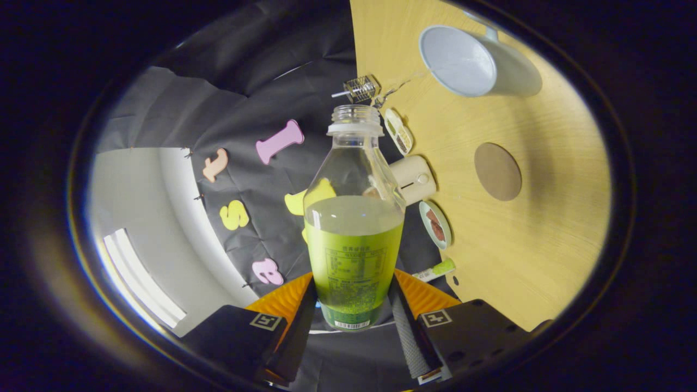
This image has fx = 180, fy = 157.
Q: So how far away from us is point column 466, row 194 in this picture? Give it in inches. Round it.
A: Around 15 inches.
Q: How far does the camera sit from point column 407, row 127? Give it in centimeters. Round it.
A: Around 57 centimeters.
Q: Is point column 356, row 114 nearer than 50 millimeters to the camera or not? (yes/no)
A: No.
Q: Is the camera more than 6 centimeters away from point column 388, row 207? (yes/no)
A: Yes.
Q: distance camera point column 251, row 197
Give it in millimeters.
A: Around 835 millimeters.
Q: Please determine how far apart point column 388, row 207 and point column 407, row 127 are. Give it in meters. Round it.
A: Around 0.60 meters.
